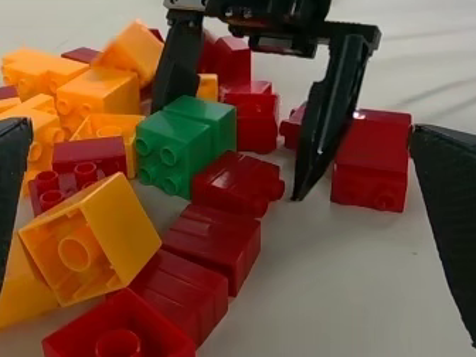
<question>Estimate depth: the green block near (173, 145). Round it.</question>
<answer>about 10 inches</answer>
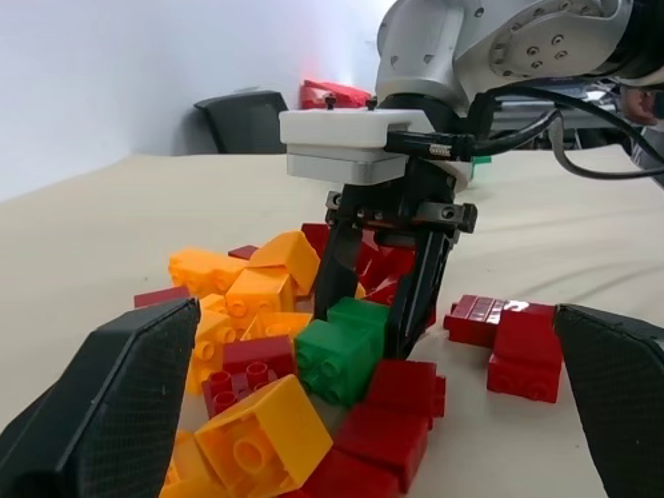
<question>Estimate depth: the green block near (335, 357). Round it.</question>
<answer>about 9 inches</answer>
